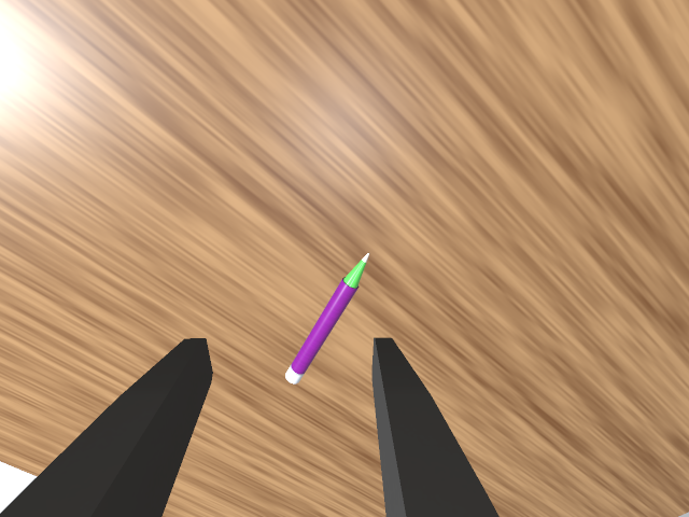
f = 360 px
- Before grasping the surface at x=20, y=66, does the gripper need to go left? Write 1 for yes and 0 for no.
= 1
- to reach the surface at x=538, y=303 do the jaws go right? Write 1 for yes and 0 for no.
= 1
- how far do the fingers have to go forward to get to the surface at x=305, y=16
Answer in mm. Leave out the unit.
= 98
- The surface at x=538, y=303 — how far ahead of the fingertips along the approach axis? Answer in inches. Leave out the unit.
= 3.8
